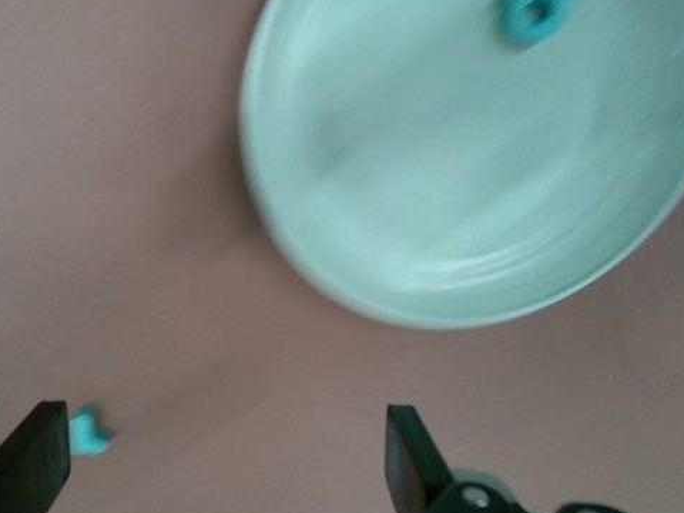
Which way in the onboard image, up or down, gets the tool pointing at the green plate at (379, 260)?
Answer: up
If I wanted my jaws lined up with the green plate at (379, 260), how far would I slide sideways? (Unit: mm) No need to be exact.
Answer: right 64 millimetres
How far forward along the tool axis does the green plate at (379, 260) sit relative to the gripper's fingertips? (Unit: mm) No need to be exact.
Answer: 101 millimetres
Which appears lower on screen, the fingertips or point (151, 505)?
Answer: point (151, 505)
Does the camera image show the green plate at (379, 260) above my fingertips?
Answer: yes
